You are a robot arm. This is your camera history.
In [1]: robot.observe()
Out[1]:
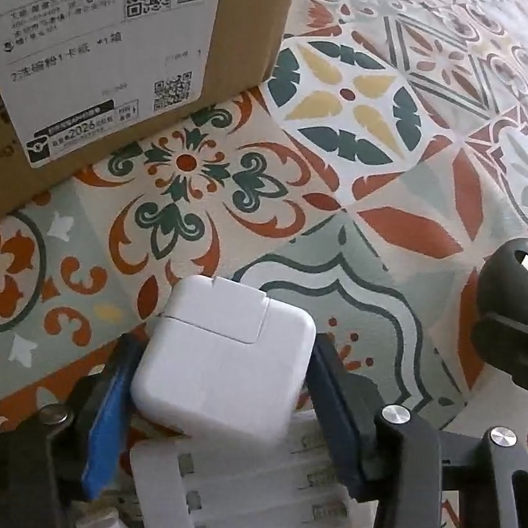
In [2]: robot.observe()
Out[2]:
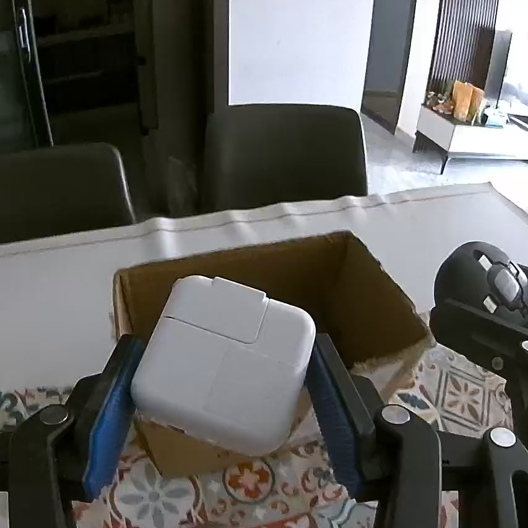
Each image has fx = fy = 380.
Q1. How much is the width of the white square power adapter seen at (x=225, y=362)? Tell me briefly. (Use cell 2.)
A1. About 4.3 centimeters.

